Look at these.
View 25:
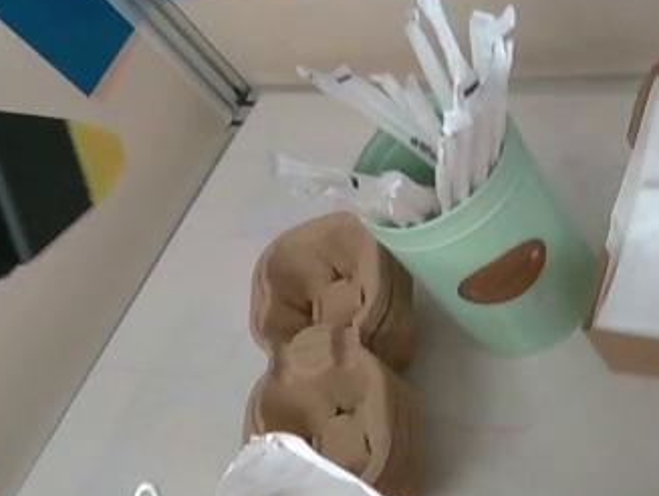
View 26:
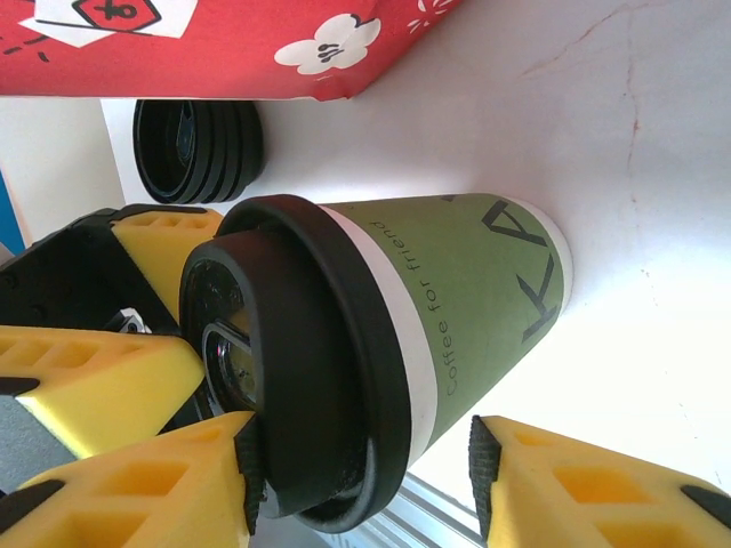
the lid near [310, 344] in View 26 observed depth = 9 cm
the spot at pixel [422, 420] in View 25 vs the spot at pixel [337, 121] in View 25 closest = the spot at pixel [422, 420] in View 25
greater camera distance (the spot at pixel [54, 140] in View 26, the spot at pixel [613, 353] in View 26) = the spot at pixel [54, 140] in View 26
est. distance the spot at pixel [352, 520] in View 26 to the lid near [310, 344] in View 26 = 4 cm
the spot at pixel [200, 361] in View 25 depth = 73 cm
